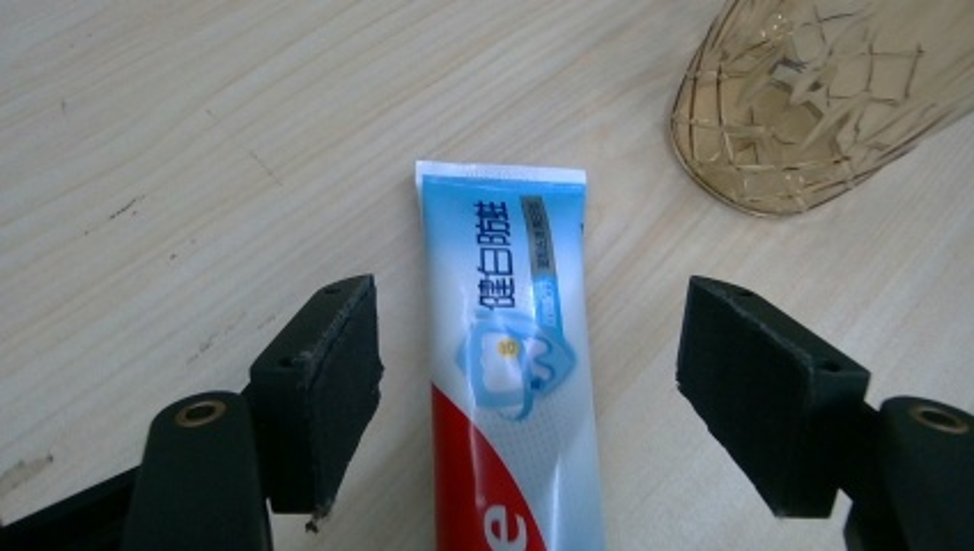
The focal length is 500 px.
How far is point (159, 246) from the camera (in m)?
0.162
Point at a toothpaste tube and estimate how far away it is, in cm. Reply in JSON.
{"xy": [515, 455], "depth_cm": 12.1}
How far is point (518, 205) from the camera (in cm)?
16.2
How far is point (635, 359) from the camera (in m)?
0.159
